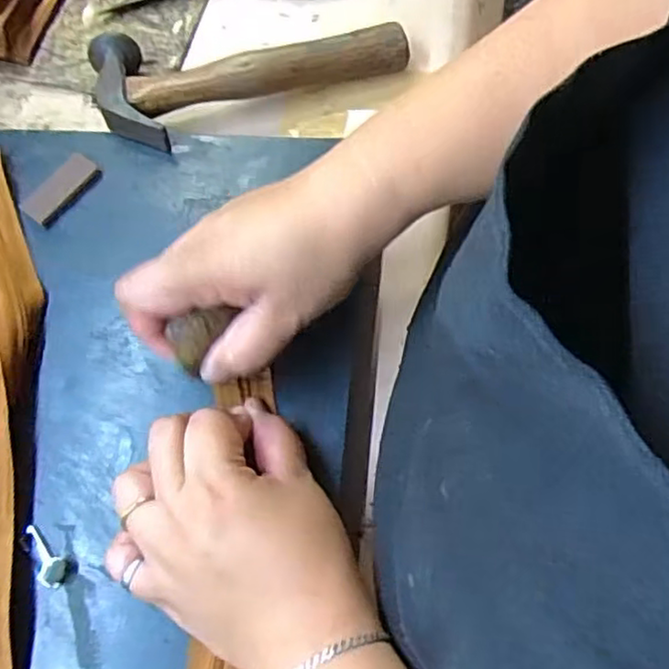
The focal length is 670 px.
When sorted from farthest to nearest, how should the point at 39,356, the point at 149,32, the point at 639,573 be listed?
the point at 149,32, the point at 39,356, the point at 639,573

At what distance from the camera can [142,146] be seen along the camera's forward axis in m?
0.417

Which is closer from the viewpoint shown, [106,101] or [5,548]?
[5,548]

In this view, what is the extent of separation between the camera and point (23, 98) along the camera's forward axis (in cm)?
46.3

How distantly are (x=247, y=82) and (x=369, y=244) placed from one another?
0.175 metres

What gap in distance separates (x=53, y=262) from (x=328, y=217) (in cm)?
18.6

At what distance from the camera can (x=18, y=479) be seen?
0.351 meters

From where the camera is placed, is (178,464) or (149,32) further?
(149,32)

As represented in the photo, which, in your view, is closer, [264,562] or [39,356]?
[264,562]

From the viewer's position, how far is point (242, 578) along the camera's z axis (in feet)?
0.914

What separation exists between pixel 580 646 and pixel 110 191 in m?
0.362

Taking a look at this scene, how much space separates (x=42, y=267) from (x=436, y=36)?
30.3 centimetres

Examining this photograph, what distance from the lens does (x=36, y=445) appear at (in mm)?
361

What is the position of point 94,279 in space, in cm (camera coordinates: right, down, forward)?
(-14.0, -3.2, 39.0)

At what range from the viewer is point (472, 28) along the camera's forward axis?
471 mm

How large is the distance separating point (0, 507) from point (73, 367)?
8.1 cm

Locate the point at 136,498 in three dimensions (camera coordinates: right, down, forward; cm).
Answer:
(-9.2, 7.6, 31.1)

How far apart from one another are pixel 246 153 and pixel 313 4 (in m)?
0.143

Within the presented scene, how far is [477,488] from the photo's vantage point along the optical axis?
7.24 inches

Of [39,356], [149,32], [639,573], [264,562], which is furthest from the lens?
[149,32]

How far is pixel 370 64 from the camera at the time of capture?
43.0 cm

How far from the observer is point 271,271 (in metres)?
0.305

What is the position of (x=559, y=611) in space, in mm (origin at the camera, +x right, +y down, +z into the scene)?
(48, 59, 143)
